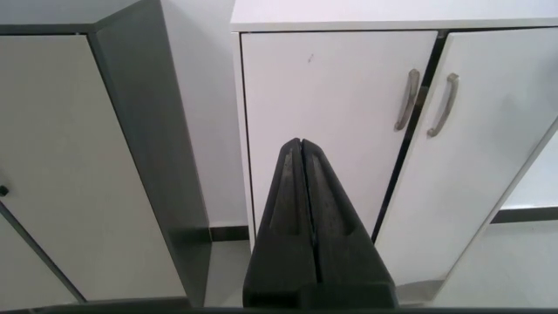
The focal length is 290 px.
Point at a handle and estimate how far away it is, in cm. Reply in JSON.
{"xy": [413, 73], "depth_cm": 35.1}
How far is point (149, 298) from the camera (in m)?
0.67
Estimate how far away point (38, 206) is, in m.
0.47
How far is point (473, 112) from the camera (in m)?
0.40
